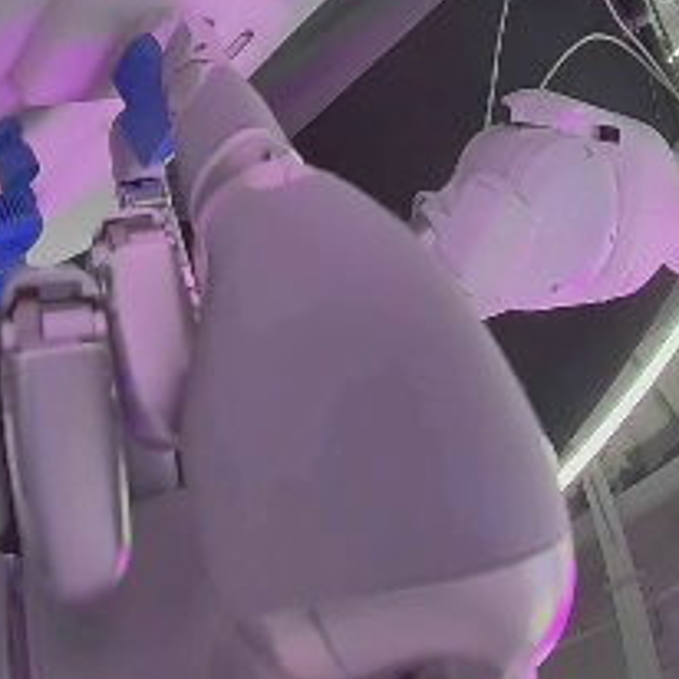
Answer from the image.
Operator: What's the distance from my viewpoint to the surface at (24, 176) in centimeters? Leave out the unit.
Robot: 10.2
Operator: How far off is the surface at (80, 166) from whoever took this picture in centimeters? Leave out the unit.
Robot: 16.6
Operator: Estimate the true distance between the surface at (24, 176) and the surface at (80, 166). In centimeters, please. Leave out the unit.
Robot: 7.2
